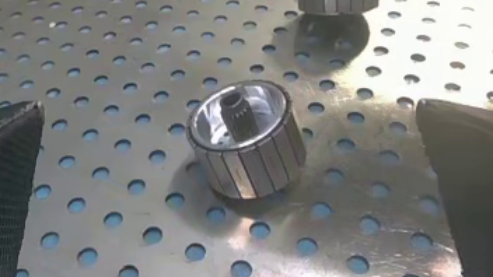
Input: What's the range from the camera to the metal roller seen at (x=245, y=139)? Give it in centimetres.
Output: Approx. 18.0 centimetres
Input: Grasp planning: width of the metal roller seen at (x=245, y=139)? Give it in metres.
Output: Approx. 0.033 metres
